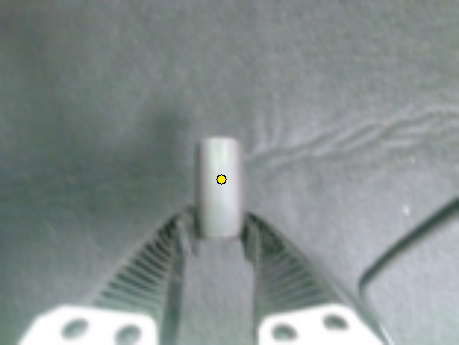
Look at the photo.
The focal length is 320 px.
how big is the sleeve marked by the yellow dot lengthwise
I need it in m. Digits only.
0.039
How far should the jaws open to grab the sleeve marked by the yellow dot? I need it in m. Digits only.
0.019
